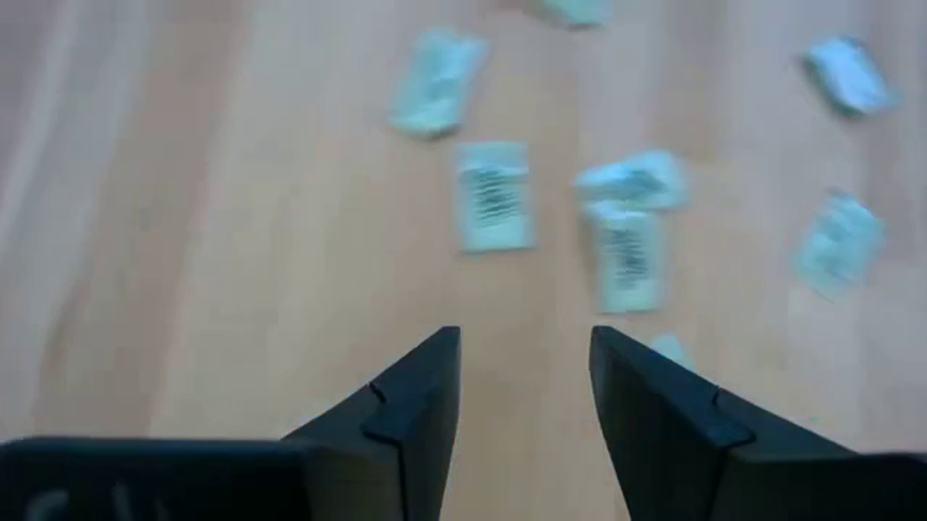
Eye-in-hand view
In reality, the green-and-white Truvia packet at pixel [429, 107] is 3.6 centimeters wide.
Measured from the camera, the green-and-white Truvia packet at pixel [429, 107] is 26.0 centimeters away.
